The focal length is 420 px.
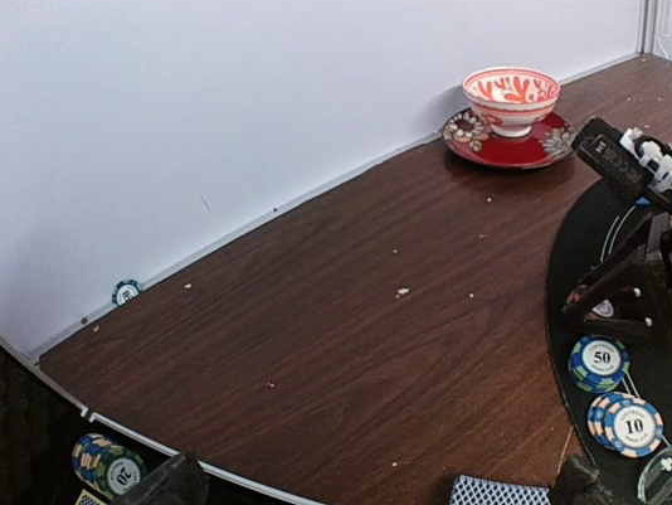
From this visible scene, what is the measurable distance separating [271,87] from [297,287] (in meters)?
0.21

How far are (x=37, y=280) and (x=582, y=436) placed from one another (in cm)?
51.9

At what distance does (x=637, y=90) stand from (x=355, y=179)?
1.572 feet

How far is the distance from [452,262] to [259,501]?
0.24m

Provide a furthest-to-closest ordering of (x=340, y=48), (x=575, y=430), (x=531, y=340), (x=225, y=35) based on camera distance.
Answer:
(x=340, y=48) → (x=225, y=35) → (x=531, y=340) → (x=575, y=430)

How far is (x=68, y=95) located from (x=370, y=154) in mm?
346

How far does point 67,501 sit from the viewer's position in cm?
22.6

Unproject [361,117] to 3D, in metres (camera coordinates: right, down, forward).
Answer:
(0.029, -0.157, 0.479)

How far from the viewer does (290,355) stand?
1.045 feet

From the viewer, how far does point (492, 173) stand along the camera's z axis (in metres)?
0.43

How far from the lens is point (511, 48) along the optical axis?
0.52 meters

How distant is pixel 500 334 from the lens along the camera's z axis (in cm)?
28.6

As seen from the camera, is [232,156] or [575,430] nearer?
[575,430]

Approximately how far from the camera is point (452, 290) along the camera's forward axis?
1.073 ft

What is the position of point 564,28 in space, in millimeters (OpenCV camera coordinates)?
(351, -359, 537)

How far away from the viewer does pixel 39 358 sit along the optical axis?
1.273 feet

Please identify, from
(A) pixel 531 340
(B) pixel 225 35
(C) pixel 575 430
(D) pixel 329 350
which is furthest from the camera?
(B) pixel 225 35

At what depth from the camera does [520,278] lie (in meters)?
0.32

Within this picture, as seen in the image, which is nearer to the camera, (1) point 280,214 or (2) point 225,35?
(2) point 225,35

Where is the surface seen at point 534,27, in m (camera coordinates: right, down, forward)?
(0.282, -0.333, 0.513)

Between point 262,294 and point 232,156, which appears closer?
point 262,294

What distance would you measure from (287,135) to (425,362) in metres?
0.29

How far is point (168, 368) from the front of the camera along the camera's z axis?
1.108 feet
